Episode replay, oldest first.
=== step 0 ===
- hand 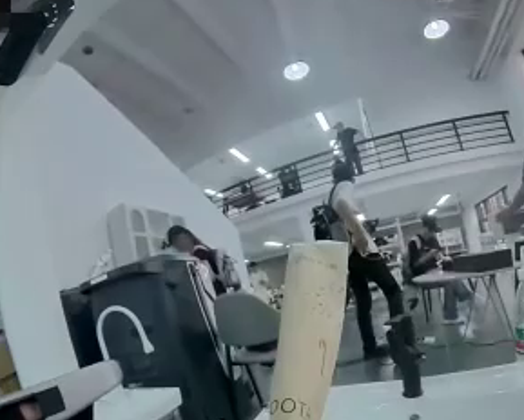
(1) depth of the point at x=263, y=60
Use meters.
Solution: ~5.84 meters
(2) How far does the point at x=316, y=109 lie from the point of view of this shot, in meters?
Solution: ~6.53 meters
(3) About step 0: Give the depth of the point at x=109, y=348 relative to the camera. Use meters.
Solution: ~1.19 meters
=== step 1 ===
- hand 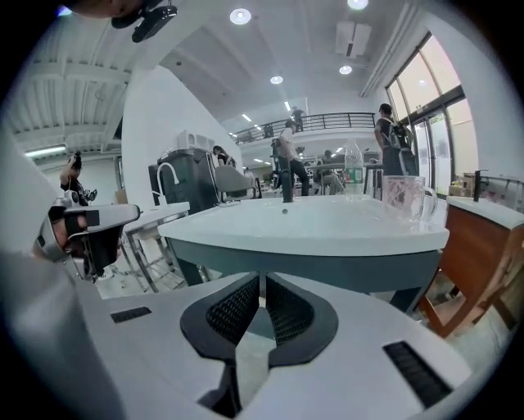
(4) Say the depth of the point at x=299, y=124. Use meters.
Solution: ~4.97 meters
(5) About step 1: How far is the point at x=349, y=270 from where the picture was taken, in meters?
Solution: ~0.15 meters
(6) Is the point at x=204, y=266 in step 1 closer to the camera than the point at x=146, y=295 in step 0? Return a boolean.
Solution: true
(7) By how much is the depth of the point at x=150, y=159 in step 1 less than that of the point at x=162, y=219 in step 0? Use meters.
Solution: 1.42 meters
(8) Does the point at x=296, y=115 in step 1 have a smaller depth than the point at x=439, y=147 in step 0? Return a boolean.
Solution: true
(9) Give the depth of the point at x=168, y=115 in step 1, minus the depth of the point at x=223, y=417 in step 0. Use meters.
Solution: 0.58 meters
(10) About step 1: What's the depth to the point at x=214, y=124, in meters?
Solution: ~3.06 meters
